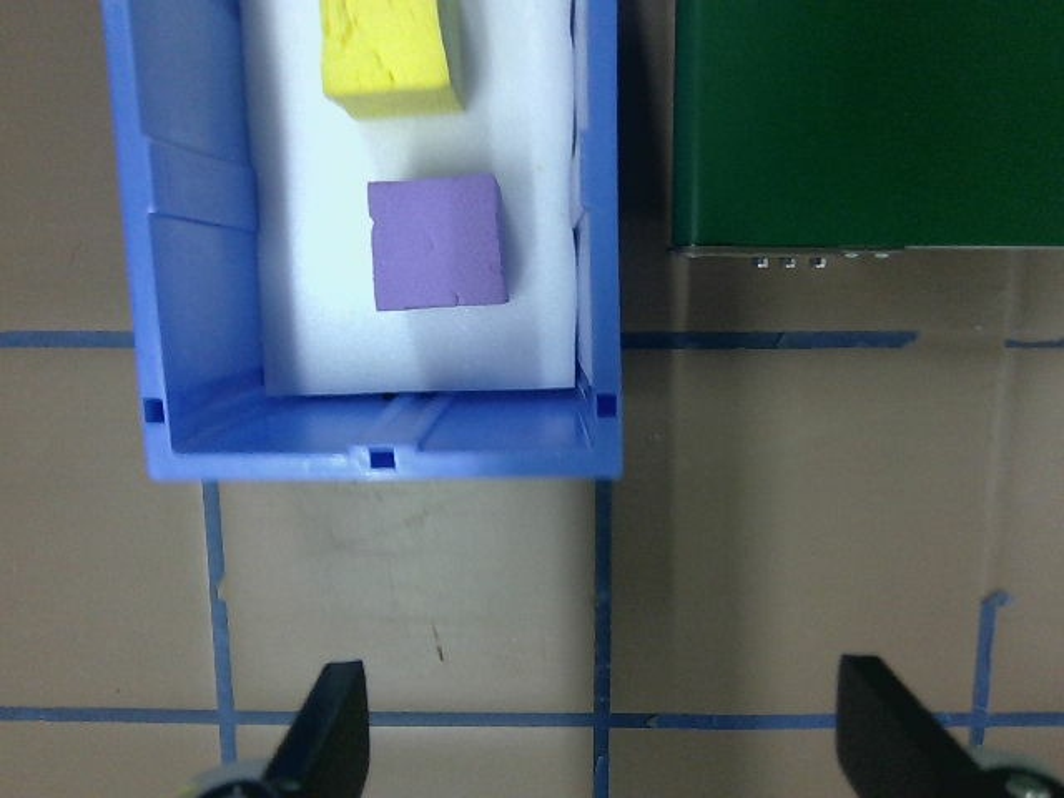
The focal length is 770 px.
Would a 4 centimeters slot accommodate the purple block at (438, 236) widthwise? no
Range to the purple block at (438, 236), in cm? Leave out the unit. 37.7
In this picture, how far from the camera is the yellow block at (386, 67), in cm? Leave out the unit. 35.5
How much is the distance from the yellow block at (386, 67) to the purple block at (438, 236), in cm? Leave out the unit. 8.0
